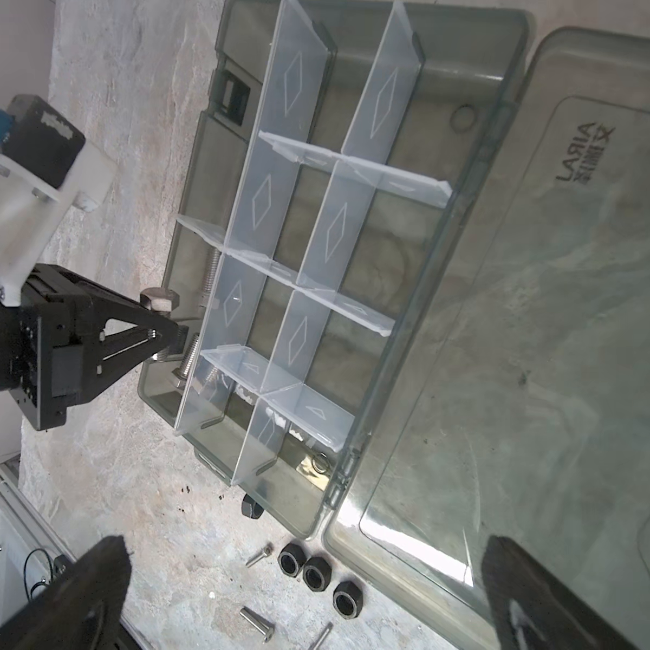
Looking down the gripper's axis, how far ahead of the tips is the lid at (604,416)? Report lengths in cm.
9.7 centimeters
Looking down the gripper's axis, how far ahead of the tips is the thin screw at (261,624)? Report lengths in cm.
13.6 centimeters
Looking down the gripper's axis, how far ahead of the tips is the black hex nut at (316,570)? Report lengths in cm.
12.7 centimeters
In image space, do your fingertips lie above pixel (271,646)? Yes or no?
yes
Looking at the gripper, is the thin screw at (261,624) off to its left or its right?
left
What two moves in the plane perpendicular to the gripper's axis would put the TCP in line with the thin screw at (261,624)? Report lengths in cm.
left: 3.6 centimeters, then down: 28.5 centimeters
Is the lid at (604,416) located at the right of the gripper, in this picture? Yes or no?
yes
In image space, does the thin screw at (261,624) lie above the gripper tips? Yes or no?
no
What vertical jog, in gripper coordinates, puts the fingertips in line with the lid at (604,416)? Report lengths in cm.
down: 3.2 centimeters
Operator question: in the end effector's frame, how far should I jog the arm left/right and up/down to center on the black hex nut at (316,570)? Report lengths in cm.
right: 1.3 centimeters, then down: 19.7 centimeters
